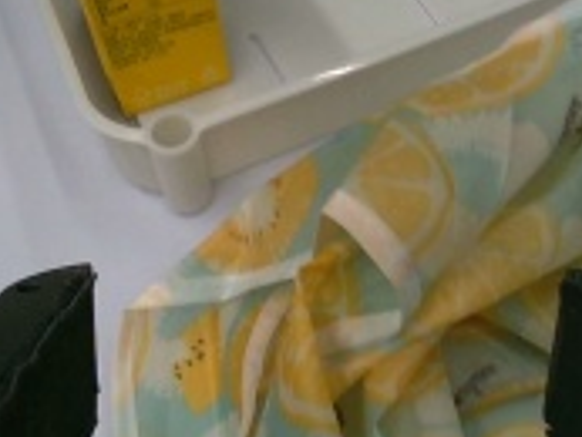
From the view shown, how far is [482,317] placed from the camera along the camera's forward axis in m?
0.209

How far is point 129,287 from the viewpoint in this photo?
9.15 inches

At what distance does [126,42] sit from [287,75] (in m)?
0.064

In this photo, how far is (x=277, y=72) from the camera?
276 millimetres

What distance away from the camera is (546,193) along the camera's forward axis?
18.9cm

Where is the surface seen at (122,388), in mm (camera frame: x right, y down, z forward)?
(-47, 47, 200)

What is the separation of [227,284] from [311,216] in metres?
0.035

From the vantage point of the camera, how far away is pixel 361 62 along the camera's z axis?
230 millimetres

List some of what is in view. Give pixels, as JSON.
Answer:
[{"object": "crumpled fruit-print cloth", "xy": [550, 294]}]

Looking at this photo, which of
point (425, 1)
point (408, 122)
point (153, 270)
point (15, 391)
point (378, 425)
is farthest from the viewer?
point (425, 1)

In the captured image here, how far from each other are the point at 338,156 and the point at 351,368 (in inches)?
2.32

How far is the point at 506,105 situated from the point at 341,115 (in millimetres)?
78

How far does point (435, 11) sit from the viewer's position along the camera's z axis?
290 mm

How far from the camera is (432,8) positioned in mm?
292

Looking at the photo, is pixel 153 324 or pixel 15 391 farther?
pixel 153 324

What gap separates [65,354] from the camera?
0.266 ft

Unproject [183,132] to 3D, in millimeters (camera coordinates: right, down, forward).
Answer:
(-33, -26, 224)

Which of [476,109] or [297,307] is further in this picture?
[476,109]
